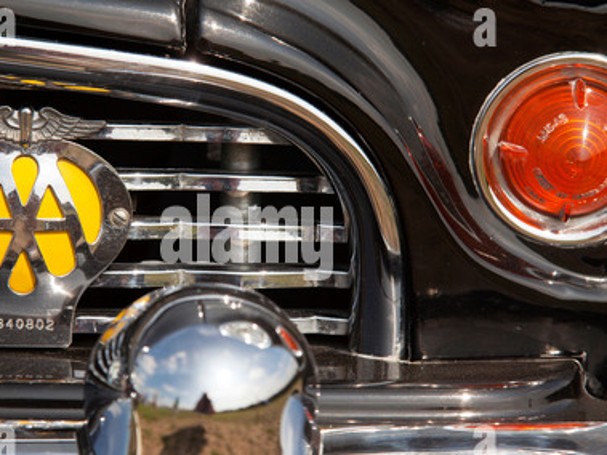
Q1. In this picture, how far from the camera is the aa badge?
A1. 81.9 cm

